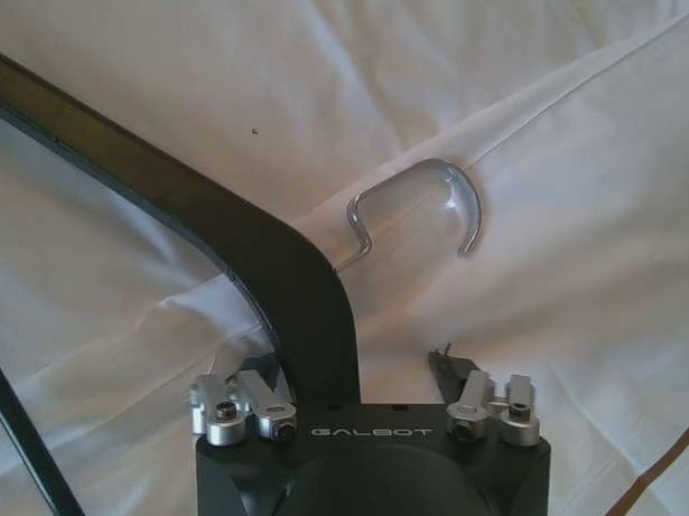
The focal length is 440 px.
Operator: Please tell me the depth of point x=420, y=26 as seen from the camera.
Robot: 0.257 m
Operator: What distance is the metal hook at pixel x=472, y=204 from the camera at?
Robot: 0.240 m
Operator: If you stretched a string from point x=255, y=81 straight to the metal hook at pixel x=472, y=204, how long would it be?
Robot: 0.131 m
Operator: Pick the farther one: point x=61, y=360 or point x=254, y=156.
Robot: point x=254, y=156
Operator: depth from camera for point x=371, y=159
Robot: 0.232 m
